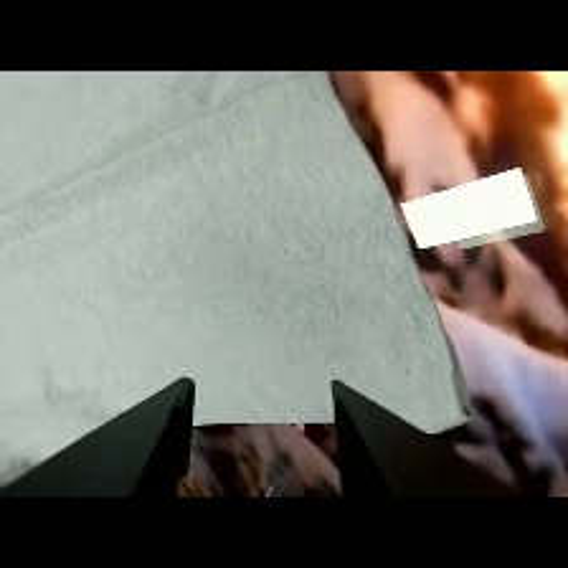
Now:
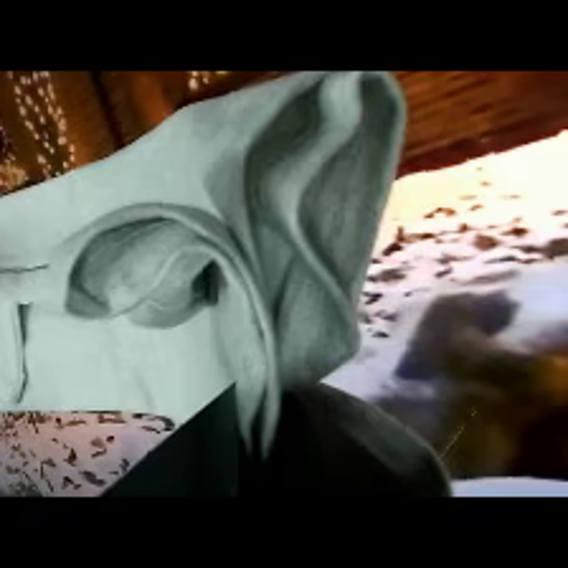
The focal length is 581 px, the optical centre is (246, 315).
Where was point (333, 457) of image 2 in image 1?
on the gripper
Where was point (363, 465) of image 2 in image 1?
on the gripper
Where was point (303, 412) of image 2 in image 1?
on the gripper
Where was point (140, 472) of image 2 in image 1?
on the gripper
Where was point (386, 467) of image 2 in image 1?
on the gripper
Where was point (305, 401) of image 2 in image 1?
on the gripper
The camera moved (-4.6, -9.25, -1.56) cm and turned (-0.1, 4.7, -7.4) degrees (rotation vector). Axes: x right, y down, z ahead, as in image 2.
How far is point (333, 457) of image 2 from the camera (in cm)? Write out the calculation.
Match in image 1: it moves with the camera, so can't triangulate
Depth ≈ 11.0 cm
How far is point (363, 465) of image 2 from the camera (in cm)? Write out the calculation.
Match in image 1: it moves with the camera, so can't triangulate
Depth ≈ 10.7 cm
